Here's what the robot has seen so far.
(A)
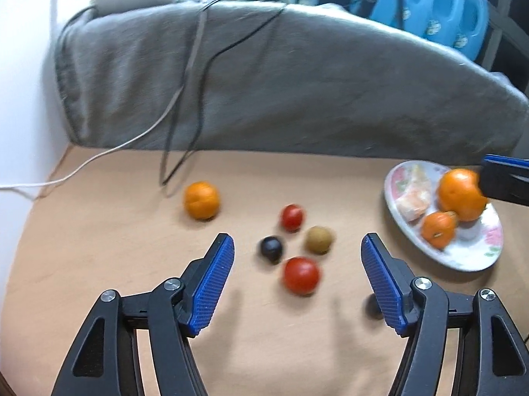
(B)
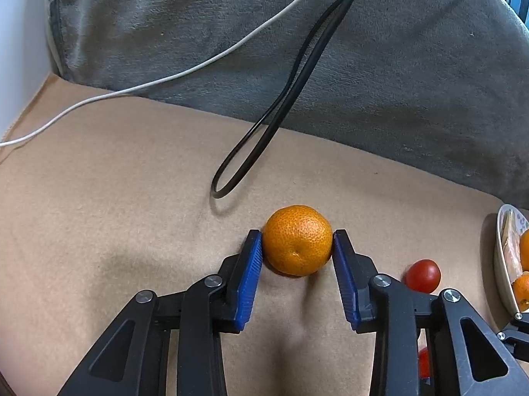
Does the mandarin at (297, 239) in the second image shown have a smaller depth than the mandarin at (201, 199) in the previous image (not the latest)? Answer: Yes.
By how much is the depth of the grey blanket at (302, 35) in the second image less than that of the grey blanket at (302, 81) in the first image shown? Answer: 124 millimetres.
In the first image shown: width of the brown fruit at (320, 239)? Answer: Approximately 26 millimetres.
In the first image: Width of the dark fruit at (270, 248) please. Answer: Approximately 23 millimetres.
